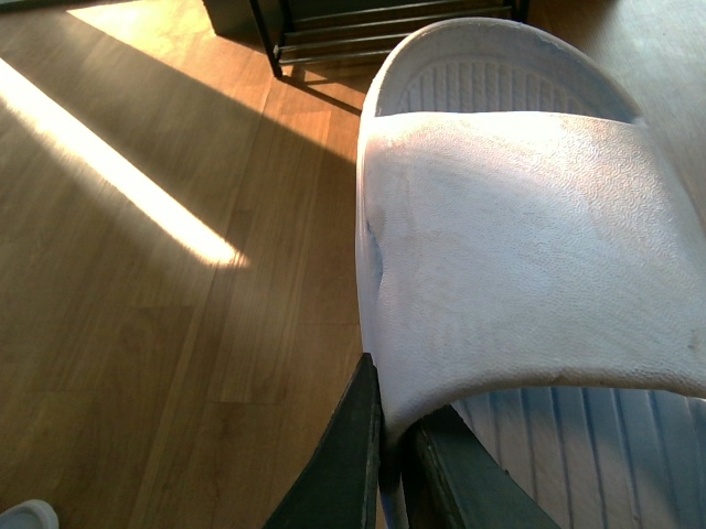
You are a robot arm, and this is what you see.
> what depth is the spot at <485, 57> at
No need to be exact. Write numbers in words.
Fifteen centimetres
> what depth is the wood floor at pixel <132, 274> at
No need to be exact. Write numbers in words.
Sixty-eight centimetres
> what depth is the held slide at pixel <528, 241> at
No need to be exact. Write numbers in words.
Eight centimetres
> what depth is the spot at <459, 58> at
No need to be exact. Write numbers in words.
Fifteen centimetres
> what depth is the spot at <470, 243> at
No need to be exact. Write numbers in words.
Eight centimetres
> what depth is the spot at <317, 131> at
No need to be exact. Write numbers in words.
Seventy-eight centimetres
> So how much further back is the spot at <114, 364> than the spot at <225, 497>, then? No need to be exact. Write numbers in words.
Eleven centimetres
